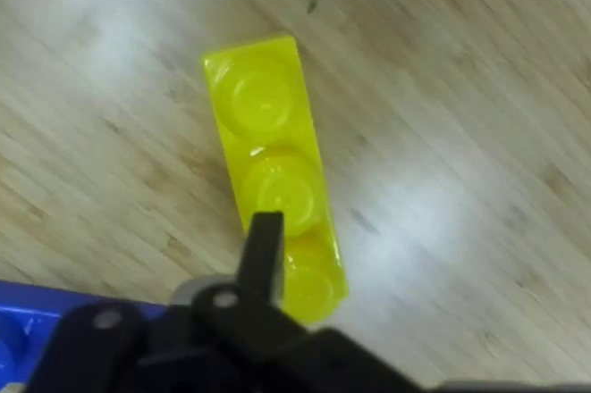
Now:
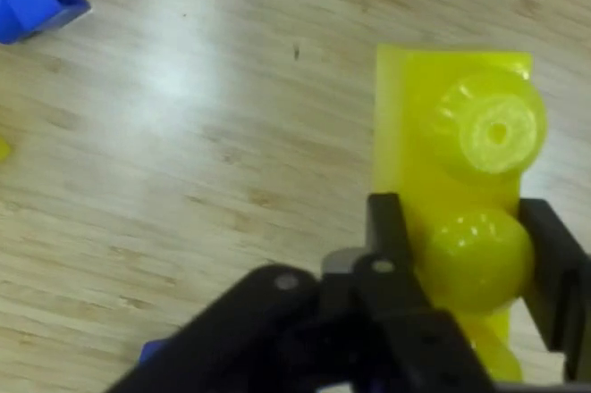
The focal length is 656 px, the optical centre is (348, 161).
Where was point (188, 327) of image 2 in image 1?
on the gripper
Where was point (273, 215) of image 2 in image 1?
[198, 185]
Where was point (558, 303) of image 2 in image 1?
on the gripper
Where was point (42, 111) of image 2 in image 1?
out of view
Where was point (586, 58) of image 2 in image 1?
out of view
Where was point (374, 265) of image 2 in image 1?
on the gripper
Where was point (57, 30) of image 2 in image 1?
out of view
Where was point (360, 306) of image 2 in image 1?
on the gripper
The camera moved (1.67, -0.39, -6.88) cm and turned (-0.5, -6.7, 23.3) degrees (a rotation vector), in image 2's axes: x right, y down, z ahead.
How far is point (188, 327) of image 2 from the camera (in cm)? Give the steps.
Same point in image 1: it moves with the camera, so can't triangulate
Depth ≈ 10.6 cm
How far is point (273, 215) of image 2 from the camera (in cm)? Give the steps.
Same point in image 1: (198, 185)
Lens distortion: small
Corrected for the turn = (198, 185) rotated by (0.5, 6.7, -23.3) degrees = (295, 220)
Shift in x = 295 − 273 = 22 px
Pixels from centre = 295 − 348 = -53 px
Depth = (focal length × move right − pixels from centre × move ahead) ÷ shift = (656 × 1.67 − (-53) × (-6.88)) ÷ 22 = (1095.52 − 364.64) ÷ 22 = 730.88 ÷ 22 = 33.2 cm
